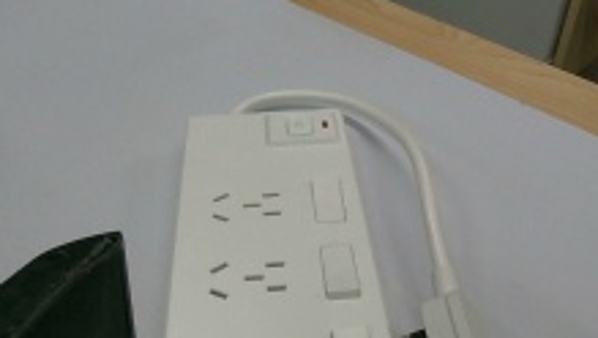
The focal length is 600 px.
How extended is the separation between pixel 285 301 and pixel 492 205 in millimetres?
136

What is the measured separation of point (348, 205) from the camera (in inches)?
10.85

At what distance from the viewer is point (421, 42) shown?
49.1 centimetres

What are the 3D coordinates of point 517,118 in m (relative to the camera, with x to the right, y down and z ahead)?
(0.139, -0.032, 0.369)

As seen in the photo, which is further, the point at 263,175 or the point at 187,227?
the point at 263,175

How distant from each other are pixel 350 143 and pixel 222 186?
0.320 feet

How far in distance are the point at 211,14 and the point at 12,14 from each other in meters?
0.156

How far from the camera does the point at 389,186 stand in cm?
32.4

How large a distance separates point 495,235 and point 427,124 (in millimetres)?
99

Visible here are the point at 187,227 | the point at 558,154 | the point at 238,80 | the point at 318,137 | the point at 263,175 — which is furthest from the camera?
the point at 238,80

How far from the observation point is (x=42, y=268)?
79 mm

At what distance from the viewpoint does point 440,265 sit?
9.46 inches

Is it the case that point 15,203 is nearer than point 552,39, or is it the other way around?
point 15,203

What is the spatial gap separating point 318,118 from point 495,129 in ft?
0.379

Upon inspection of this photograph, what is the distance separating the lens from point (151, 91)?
40.3 cm

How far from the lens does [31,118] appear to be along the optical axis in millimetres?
381

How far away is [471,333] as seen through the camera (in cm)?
20.4

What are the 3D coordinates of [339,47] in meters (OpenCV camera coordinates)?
(0.031, -0.089, 0.443)

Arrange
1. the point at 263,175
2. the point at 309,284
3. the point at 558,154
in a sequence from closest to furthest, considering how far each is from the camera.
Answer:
the point at 309,284, the point at 263,175, the point at 558,154

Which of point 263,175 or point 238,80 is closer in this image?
point 263,175

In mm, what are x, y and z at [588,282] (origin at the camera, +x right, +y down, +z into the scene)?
(137, 53, 266)

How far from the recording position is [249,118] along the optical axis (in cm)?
33.2

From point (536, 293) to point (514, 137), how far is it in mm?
121
